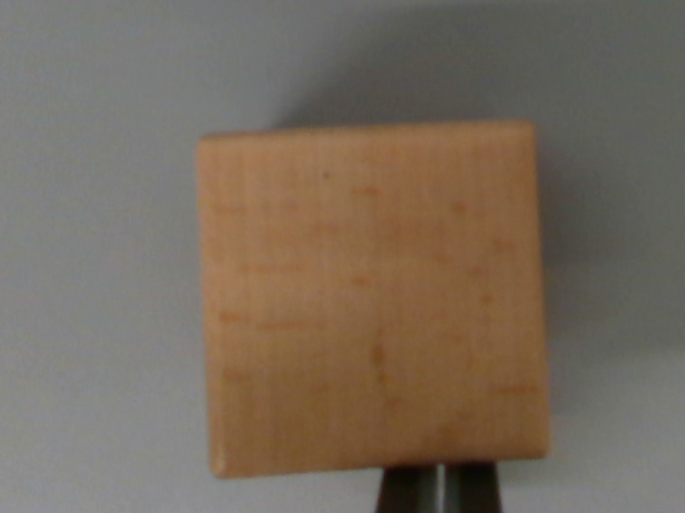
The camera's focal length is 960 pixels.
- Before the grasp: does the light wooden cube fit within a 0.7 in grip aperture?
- No
